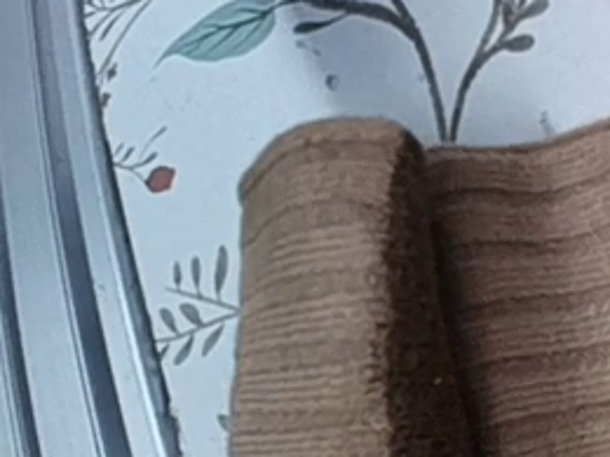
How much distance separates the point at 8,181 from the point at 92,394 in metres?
0.073

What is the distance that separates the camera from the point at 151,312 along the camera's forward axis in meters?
0.149

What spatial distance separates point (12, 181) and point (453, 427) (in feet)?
0.493

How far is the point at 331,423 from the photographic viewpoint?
7.9cm

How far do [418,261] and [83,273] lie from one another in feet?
0.334

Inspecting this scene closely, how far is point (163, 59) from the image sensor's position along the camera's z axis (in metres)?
0.167

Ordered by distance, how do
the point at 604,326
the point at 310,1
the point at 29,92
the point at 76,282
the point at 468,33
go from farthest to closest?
the point at 29,92
the point at 76,282
the point at 310,1
the point at 468,33
the point at 604,326

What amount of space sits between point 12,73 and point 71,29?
2.8 cm

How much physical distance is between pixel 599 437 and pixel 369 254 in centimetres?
3.3

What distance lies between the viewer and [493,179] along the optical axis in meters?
0.098

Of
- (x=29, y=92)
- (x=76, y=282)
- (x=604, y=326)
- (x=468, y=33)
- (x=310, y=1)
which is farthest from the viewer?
(x=29, y=92)

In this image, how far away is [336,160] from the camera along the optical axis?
8.7 centimetres

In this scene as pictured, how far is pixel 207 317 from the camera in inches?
5.46

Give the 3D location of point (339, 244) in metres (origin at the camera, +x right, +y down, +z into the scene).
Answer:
(0.004, 0.002, 0.083)

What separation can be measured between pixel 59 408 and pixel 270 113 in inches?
3.03

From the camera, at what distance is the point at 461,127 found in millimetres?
114

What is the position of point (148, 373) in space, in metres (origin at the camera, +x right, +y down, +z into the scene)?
(-0.029, 0.027, 0.146)

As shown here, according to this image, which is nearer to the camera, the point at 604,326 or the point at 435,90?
the point at 604,326

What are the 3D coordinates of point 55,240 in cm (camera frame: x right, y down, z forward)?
(-5.7, 0.3, 17.7)

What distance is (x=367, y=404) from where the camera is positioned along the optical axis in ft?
0.253

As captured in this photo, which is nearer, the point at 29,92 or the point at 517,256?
the point at 517,256

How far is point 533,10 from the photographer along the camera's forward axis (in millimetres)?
111

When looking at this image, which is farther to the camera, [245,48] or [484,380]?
[245,48]
